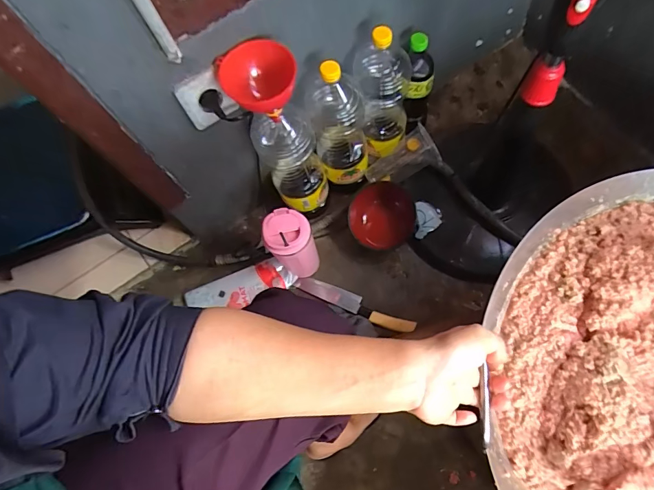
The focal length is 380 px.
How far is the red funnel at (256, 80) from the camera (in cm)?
57.4
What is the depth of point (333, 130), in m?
0.68
